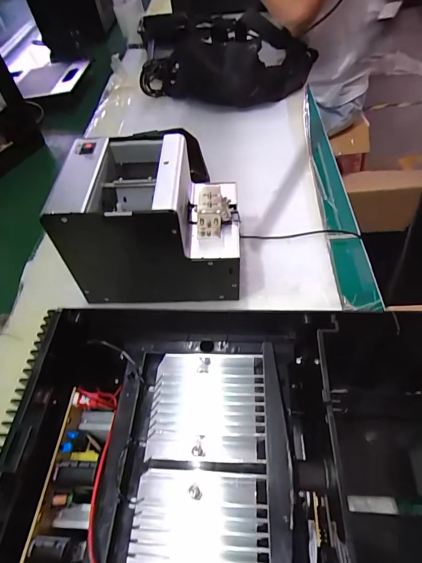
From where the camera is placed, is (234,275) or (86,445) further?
(234,275)

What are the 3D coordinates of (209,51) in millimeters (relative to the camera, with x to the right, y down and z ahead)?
(-2, -436, 661)

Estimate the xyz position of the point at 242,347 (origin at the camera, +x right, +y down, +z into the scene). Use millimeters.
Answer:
(24, 50, 267)

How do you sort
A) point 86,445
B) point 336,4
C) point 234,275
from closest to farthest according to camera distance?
point 86,445
point 234,275
point 336,4

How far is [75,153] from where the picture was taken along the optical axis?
0.36 meters

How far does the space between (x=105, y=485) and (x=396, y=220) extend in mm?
1100

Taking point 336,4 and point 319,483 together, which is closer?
point 319,483

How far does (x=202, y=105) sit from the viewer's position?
68.6cm

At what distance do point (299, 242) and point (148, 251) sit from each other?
20.9 cm

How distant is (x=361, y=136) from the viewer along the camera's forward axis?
1137 mm

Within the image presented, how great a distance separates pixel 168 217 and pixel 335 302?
0.21 metres

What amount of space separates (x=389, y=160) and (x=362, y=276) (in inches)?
39.99

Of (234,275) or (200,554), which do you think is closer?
(200,554)

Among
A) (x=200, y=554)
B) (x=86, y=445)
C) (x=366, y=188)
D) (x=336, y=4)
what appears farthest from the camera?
(x=366, y=188)

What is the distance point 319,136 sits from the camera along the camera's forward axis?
62.0 centimetres

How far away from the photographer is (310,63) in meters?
0.71

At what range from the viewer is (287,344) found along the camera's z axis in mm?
263

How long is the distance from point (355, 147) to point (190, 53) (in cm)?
70.3

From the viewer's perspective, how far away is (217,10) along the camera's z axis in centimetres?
102.9

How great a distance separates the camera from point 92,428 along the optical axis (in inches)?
9.98

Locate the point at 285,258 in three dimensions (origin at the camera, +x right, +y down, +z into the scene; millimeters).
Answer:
(95, -29, 444)

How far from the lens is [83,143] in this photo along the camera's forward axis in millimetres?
372

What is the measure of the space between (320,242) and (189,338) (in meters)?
0.26
